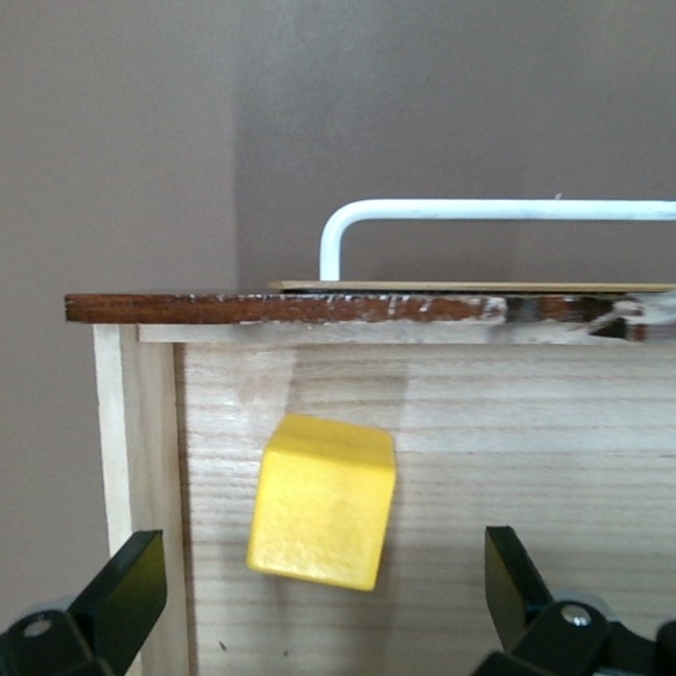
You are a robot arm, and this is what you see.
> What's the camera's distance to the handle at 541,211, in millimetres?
196 millimetres
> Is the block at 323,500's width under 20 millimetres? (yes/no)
no
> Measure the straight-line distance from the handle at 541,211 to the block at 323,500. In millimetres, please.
132 millimetres
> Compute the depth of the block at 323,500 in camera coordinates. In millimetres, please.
200 millimetres
